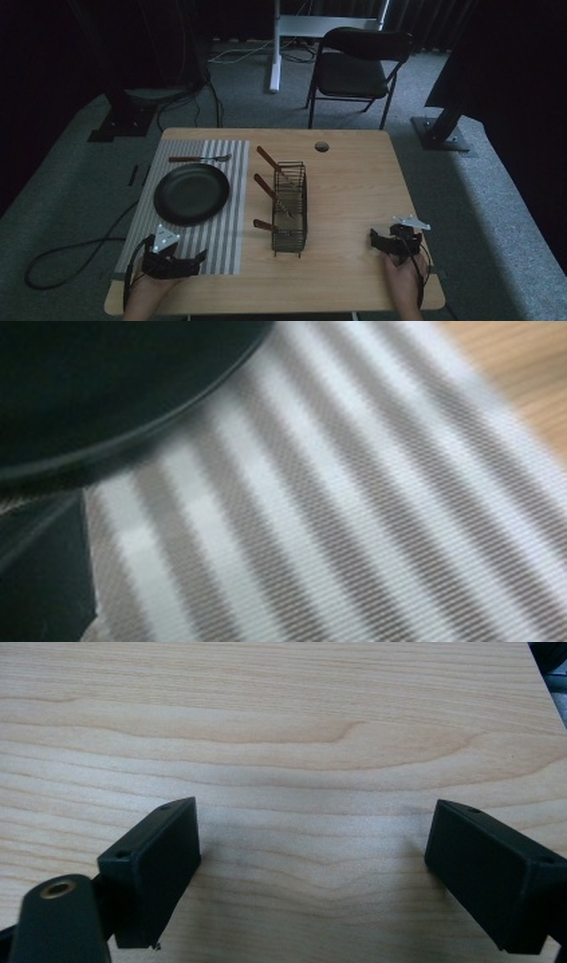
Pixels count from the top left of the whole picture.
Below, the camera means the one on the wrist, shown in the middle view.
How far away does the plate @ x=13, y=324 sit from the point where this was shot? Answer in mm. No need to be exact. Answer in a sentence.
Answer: It's about 203 millimeters away.
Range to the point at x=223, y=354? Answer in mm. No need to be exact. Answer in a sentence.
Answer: It's about 177 millimeters away.
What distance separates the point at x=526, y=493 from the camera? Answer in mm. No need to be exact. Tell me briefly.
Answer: 180 millimeters.
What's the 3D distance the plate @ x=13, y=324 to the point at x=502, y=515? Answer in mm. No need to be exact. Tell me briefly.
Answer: ~192 millimeters
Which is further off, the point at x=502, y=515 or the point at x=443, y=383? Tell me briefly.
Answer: The point at x=443, y=383.
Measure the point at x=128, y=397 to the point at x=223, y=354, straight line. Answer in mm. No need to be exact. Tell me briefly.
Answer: 34 millimeters
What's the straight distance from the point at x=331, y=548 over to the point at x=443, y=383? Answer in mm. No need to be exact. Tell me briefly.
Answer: Somewhere around 85 millimeters.
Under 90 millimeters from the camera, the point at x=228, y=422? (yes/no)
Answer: no
